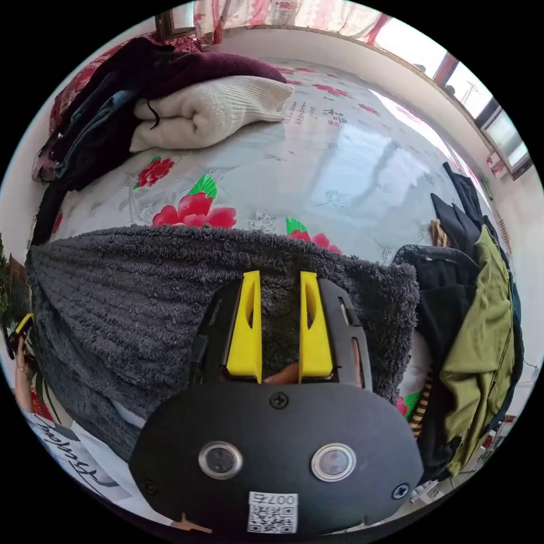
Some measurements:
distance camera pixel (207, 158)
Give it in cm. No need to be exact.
24 cm
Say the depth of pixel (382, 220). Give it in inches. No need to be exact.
9 in
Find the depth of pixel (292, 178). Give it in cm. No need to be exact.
23 cm
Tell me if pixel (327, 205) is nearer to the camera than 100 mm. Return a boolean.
false
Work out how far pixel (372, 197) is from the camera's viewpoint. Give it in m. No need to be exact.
0.23 m
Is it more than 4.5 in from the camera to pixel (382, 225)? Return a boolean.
true
